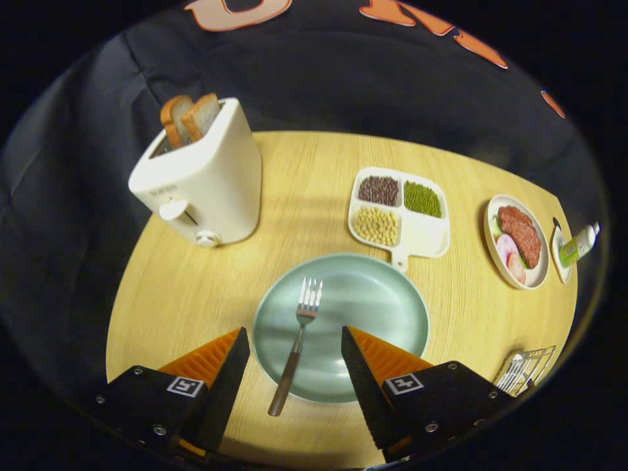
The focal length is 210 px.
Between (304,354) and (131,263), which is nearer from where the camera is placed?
(304,354)

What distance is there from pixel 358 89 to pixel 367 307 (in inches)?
21.07

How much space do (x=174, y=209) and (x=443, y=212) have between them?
39.1 centimetres

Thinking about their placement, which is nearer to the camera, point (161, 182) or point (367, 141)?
point (161, 182)

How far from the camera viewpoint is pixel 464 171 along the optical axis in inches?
15.75

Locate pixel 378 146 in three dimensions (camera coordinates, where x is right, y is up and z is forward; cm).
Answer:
(15.6, 24.2, 45.3)

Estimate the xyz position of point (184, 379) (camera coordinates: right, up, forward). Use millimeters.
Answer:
(-54, -71, 58)

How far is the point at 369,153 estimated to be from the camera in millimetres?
436

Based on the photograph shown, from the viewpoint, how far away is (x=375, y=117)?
468mm

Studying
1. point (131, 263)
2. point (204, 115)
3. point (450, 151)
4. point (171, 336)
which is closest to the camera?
point (204, 115)

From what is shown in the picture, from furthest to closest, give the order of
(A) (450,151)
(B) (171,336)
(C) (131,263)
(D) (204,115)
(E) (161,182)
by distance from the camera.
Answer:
(A) (450,151) > (C) (131,263) > (B) (171,336) > (D) (204,115) > (E) (161,182)

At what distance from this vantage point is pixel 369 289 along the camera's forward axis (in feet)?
0.88

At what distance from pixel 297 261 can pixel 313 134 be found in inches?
15.23

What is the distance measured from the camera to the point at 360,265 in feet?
0.90

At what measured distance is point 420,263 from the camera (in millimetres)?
292

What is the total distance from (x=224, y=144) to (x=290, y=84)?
0.41m

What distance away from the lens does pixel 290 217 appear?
1.153 feet

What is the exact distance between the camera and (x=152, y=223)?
1.183 feet

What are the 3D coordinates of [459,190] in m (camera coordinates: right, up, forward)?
(0.308, 0.110, 0.366)

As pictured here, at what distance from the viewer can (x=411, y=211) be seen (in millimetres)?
320

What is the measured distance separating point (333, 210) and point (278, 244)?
112 mm

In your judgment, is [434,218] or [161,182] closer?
[161,182]

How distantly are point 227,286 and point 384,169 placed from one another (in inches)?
14.34
